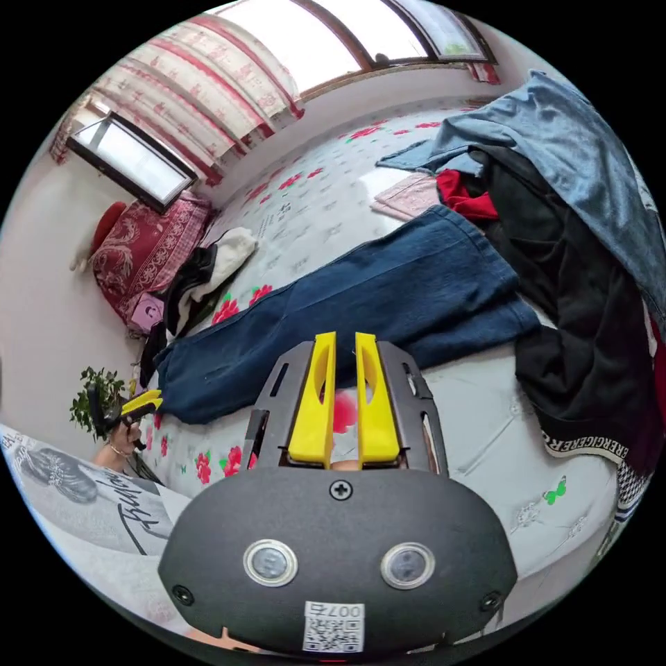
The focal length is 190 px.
From the camera, how far is the surface at x=380, y=413?
Around 0.071 m.
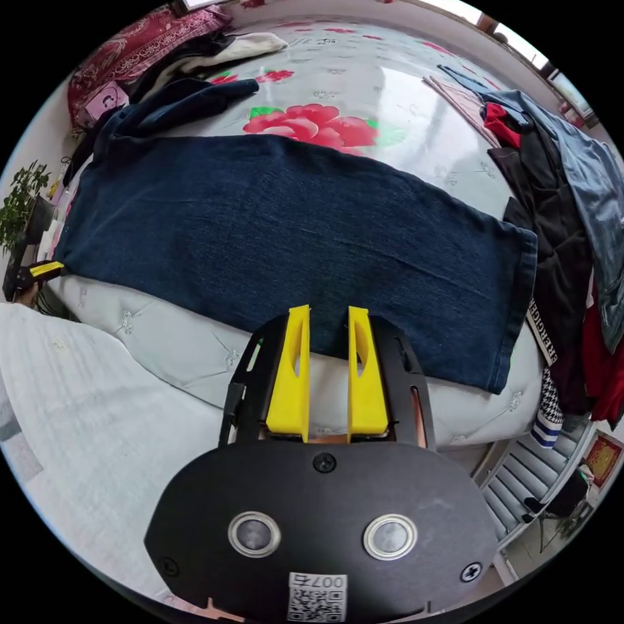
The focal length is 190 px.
From the camera, how far is the surface at x=215, y=359?
Around 0.184 m.
